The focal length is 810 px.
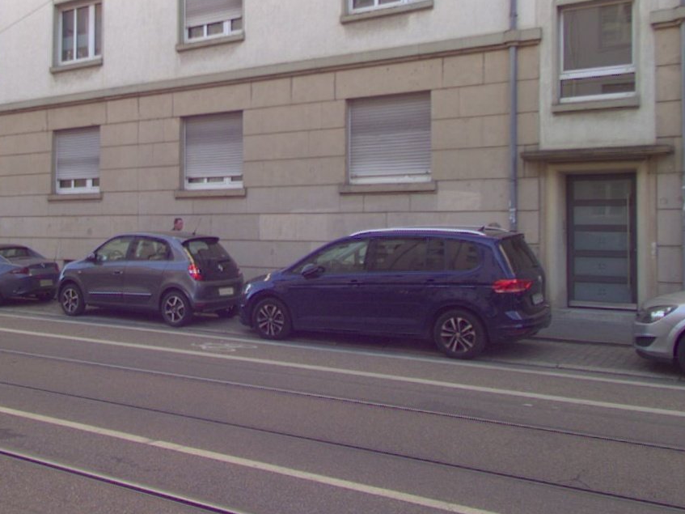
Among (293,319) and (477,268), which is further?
(293,319)

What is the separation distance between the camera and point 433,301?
11.0 meters

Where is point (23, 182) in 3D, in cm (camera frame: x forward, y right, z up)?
(2008, -833, 186)

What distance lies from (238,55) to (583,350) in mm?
9211

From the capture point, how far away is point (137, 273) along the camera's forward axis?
13461 millimetres

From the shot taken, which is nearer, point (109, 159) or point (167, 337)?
point (167, 337)

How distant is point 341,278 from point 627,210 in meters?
5.45

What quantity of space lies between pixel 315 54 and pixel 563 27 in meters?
4.56

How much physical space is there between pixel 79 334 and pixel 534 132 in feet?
26.8

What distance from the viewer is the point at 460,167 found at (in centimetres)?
1491

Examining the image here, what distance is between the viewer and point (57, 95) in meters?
19.5

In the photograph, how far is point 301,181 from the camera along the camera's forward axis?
16352 mm

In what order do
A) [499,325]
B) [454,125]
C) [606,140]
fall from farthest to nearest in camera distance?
[454,125] > [606,140] > [499,325]

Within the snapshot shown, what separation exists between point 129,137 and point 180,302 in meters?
6.60

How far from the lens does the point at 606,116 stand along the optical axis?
548 inches

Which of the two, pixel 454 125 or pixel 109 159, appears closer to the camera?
pixel 454 125

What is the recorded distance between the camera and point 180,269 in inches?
520

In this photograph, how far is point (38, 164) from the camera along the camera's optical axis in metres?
19.8

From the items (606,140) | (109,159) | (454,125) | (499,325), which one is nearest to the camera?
(499,325)

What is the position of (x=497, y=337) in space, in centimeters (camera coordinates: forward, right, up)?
(1130, 196, -101)

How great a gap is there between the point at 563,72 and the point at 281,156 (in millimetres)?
5424

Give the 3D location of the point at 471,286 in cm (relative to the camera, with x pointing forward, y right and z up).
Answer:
(1081, 156, -35)

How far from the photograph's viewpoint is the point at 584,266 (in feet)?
48.0
